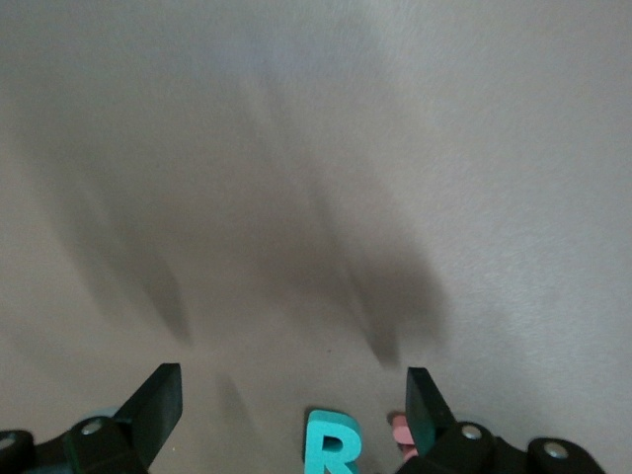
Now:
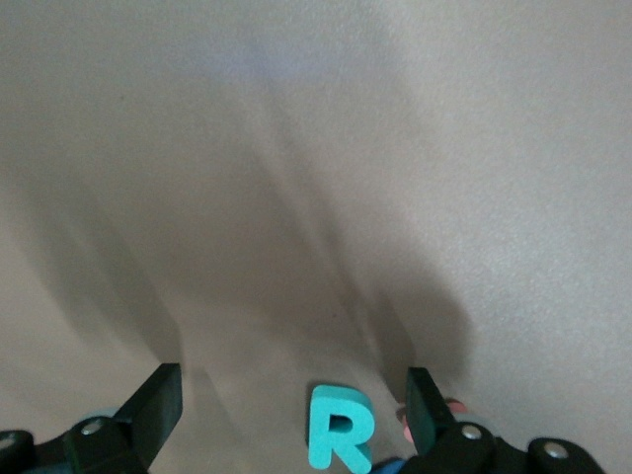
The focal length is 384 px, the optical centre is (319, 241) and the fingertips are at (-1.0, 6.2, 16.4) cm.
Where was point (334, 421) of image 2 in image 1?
[327, 442]
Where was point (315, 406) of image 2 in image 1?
[311, 428]
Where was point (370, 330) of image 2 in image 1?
[361, 349]
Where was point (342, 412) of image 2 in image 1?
[334, 434]
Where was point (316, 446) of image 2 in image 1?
[311, 463]
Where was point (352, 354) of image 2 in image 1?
[343, 383]
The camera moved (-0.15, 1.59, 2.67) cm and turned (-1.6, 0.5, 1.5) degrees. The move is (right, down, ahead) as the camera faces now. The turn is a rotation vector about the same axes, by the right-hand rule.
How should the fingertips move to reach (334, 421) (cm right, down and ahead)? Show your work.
In image 1: (327, 442)
Lens distortion: small
Corrected for the turn = (327, 442) rotated by (1.6, -0.5, -1.5) degrees = (329, 428)
Shift in y = 428 - 421 = 7 px, too small to triangulate
Depth ~ 15.5 cm
Right of the camera = (x - centre x) * depth / focal length = (334 - 319) * 15.5 / 384 = 0.6 cm
Down from the camera = (y - centre y) * depth / focal length = (421 - 241) * 15.5 / 384 = 7.3 cm
Offset = (right, down, depth) - fingertips = (0.6, 7.3, 15.5) - (-1.0, 6.2, 16.4) = (1.6, 1.1, -0.9) cm
Between the fingers? maybe
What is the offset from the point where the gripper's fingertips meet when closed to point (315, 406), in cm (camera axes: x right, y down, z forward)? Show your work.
In image 1: (311, 428)
Lens distortion: small
Corrected for the turn = (311, 428) rotated by (1.6, -0.5, -1.5) degrees = (312, 415)
Shift in y = 415 - 406 = 9 px, too small to triangulate
Depth ~ 15.0 cm
Right of the camera = (x - centre x) * depth / focal length = (315 - 319) * 15.0 / 384 = -0.2 cm
Down from the camera = (y - centre y) * depth / focal length = (406 - 241) * 15.0 / 384 = 6.4 cm
Offset = (right, down, depth) - fingertips = (-0.2, 6.4, 15.0) - (-1.0, 6.2, 16.4) = (0.8, 0.2, -1.4) cm
Between the fingers? yes
